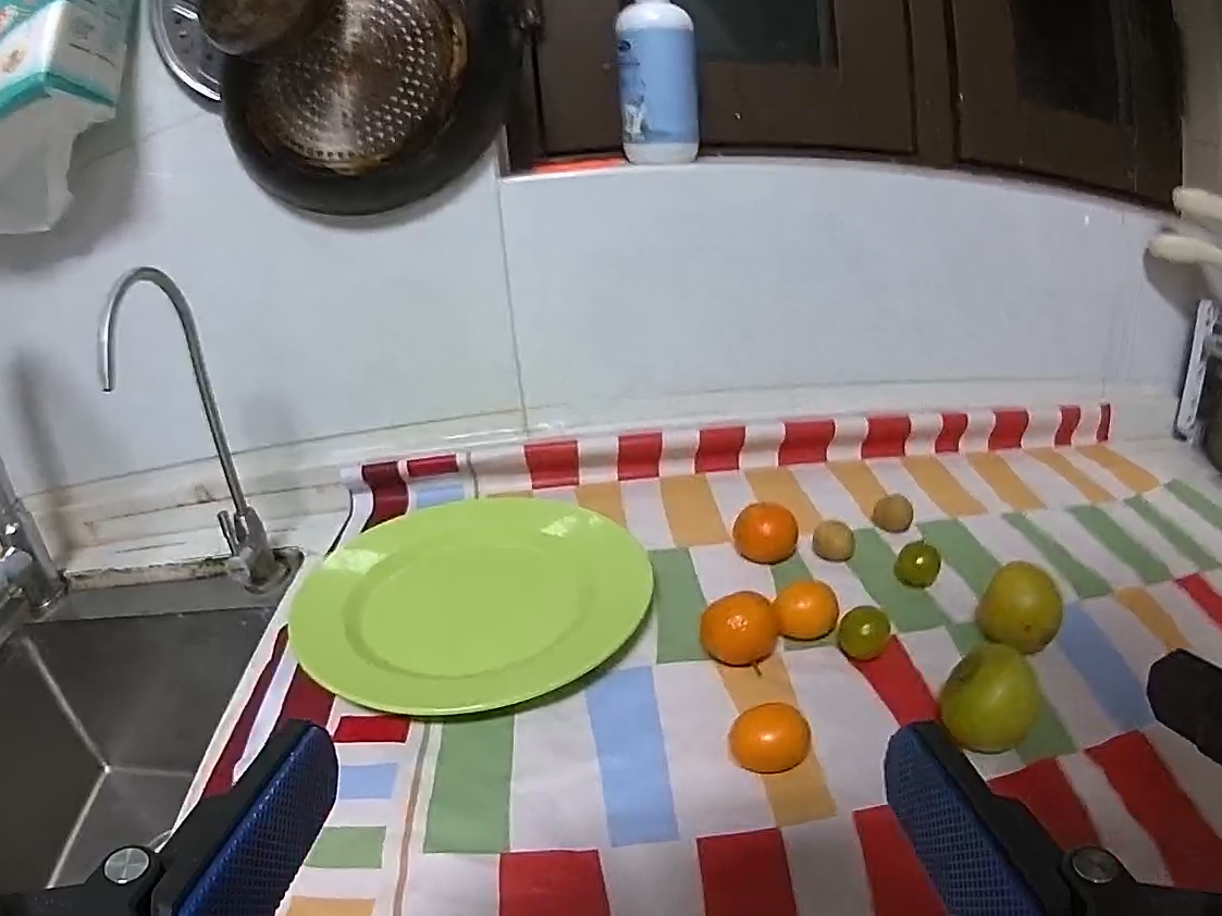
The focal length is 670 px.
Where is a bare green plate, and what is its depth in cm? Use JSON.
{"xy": [470, 607], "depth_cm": 39.6}
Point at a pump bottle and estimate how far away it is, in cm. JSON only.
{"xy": [658, 69], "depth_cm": 40.5}
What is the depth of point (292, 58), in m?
0.33
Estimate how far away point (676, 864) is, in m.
0.24
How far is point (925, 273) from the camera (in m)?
0.49
